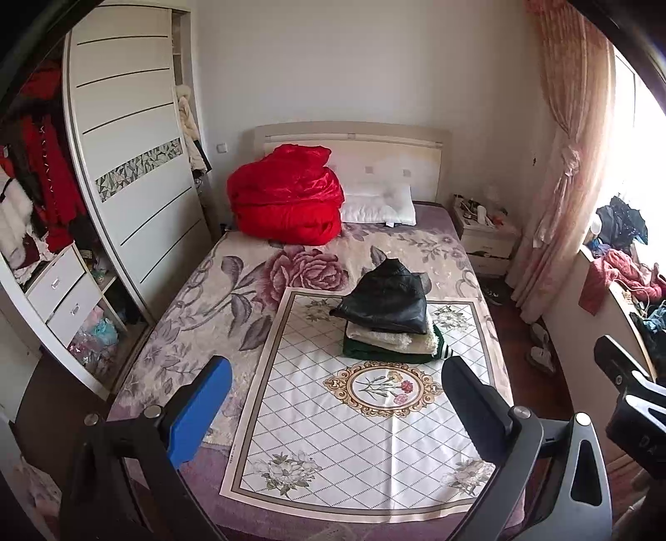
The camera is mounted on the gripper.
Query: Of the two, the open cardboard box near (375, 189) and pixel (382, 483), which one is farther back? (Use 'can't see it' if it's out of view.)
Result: can't see it
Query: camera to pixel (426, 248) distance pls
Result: Looks like 763 millimetres.
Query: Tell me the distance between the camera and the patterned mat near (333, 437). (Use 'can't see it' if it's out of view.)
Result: Roughly 358 millimetres.
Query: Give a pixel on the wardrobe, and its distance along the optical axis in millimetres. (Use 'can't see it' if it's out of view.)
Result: (133, 187), 684 millimetres
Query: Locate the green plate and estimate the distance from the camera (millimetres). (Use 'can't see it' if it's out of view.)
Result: can't see it
